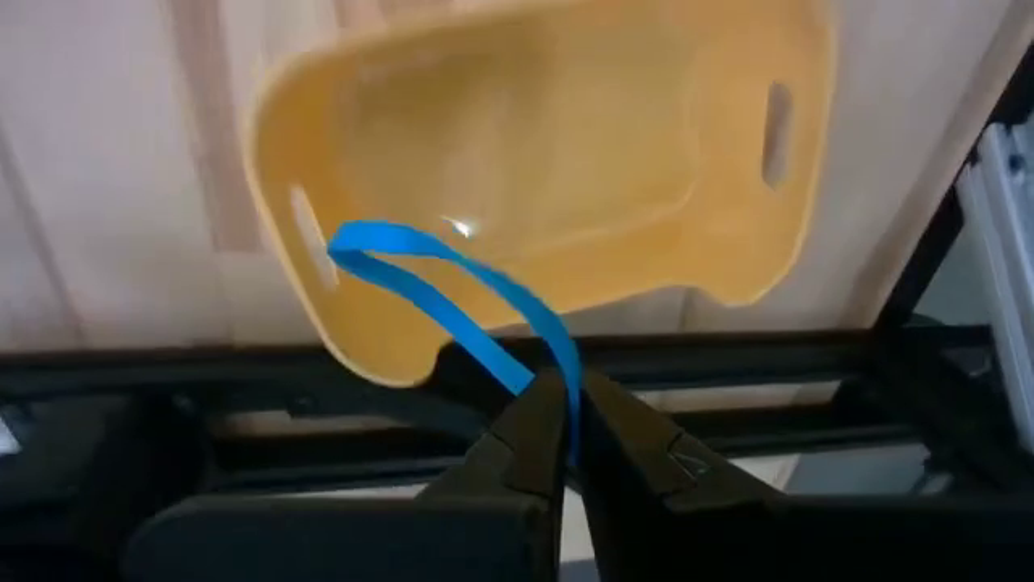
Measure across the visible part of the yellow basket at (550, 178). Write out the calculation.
True span ≈ 15.3 cm
Opposite edges: (272, 234), (829, 101)
Span in the image = √((829 − 272)² + (234 − 101)²) = 573 px
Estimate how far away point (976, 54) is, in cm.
21.2
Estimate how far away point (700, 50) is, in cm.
18.2
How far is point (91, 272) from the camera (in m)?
0.193
